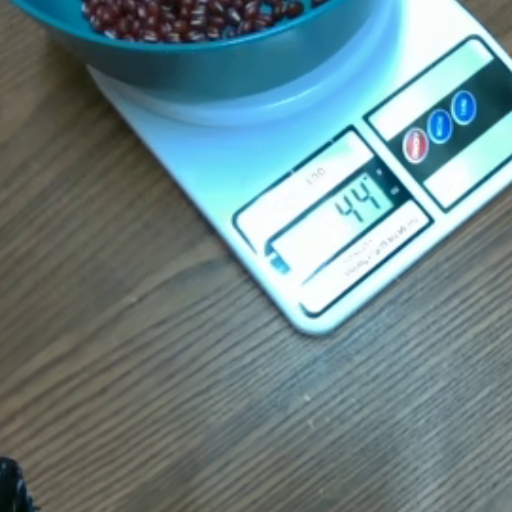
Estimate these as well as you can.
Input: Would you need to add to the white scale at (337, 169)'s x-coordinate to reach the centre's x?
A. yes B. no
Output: B.
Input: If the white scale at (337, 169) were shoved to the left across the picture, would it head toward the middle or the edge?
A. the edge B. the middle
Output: B.
